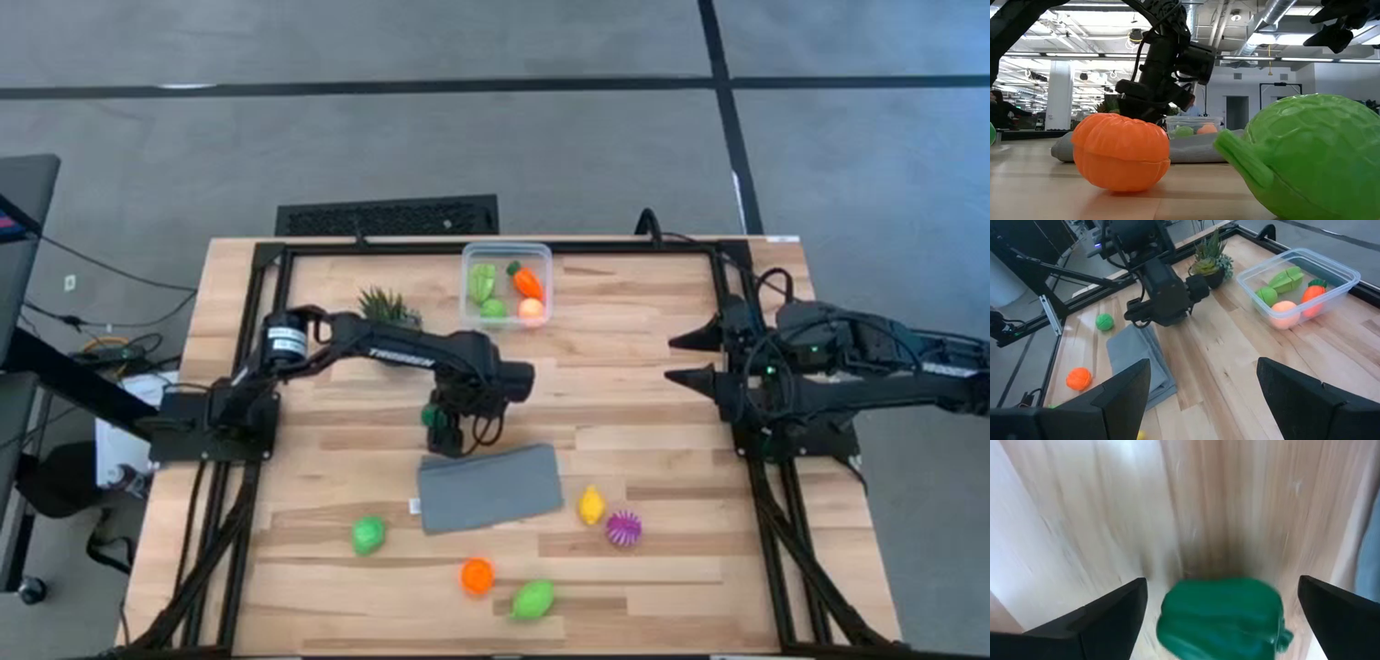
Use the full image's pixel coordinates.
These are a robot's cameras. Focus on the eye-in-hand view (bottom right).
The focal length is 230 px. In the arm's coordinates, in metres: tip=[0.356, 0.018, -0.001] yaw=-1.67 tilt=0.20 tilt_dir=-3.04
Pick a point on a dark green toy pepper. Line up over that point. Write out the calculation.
Dark green toy pepper: pixel (1219, 622)
Spot straight below the gripper: (1222, 587)
Offset right in the picture: about -0.004 m
Offset up in the picture: about 0.001 m
Picture right, in the arm's axes = (cos(yaw), sin(yaw)) = (cos(-1.67), sin(-1.67)) = (-0.099, -0.995)
Picture up, in the arm's axes = (-sin(yaw), cos(yaw)) = (0.995, -0.099)
Move = offset right * picture right + offset up * picture up = -0.004 * (-0.099, -0.995) + 0.001 * (0.995, -0.099) = (0.001, 0.004) m
New position = tip + move = (0.356, 0.018) + (0.001, 0.004) = (0.357, 0.022) m
Length of the move = sqrt(0.001^2 + 0.004^2) = 0.004 m
Lined up to begin with (within 0.02 m)? 0.004 < 0.02, so yes
